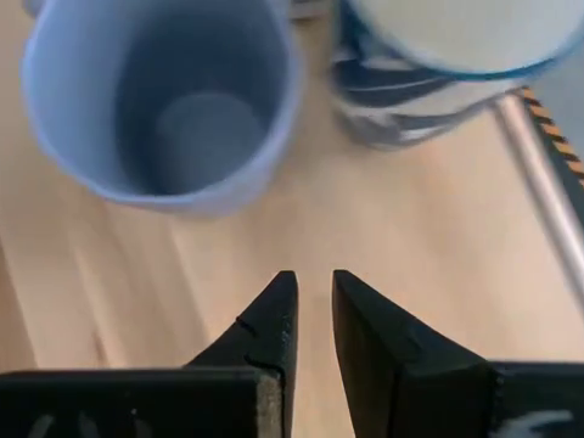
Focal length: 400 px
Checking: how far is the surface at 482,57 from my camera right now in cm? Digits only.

11.7

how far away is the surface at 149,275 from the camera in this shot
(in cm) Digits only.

25.5

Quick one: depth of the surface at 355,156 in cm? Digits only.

22.3

